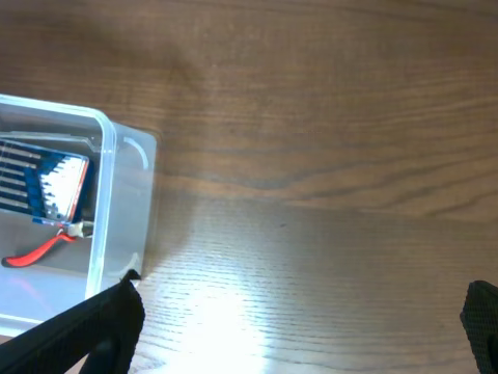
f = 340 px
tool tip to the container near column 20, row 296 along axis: 20.8 cm
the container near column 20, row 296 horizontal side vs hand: left
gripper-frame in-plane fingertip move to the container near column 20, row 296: left by 30.8 cm and down by 19.1 cm
